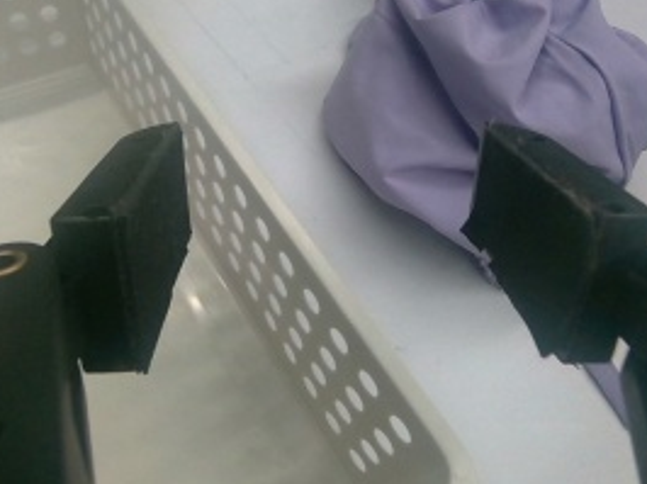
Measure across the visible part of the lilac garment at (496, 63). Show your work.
Actual span: about 13.2 cm
Endpoints: (332, 138), (602, 15)
Span in pixels = sqrt((602 - 332)^2 + (138 - 15)^2) = 297 px
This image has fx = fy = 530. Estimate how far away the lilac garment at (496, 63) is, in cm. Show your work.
Distance from the camera = focal length * actual span / span in pixels = 530 * 13.2 / 297 = 23.6 cm
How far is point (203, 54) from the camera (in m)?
0.322
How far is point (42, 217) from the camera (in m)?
0.245
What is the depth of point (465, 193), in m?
0.231
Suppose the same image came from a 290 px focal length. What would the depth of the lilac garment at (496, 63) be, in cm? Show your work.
Distance from the camera = focal length * actual span / span in pixels = 290 * 13.2 / 297 = 12.9 cm
